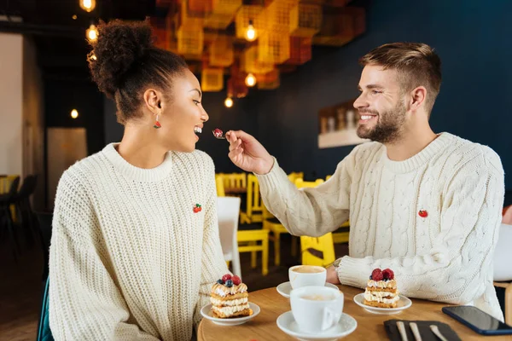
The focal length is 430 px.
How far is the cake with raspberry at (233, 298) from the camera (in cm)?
103.9
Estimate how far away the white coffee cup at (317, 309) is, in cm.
85.4
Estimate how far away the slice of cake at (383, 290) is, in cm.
109.7
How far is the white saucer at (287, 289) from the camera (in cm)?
120.8
